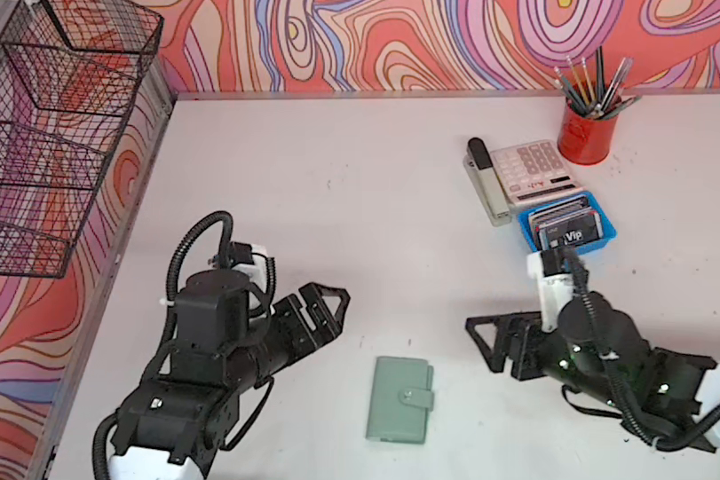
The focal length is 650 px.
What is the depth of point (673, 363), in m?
0.639
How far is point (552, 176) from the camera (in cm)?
109.5
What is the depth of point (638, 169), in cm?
113.8
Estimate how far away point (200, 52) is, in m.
1.207
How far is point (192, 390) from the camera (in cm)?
55.2
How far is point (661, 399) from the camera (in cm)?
61.2
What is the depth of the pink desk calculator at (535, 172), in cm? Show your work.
Edges: (501, 179), (569, 164)
Actual span ≈ 12.3 cm
Span in pixels = √((569 − 501)² + (179 − 164)²) = 70 px
Distance = focal length × actual span / span in pixels = 650 × 12.3 / 70 = 114.2 cm
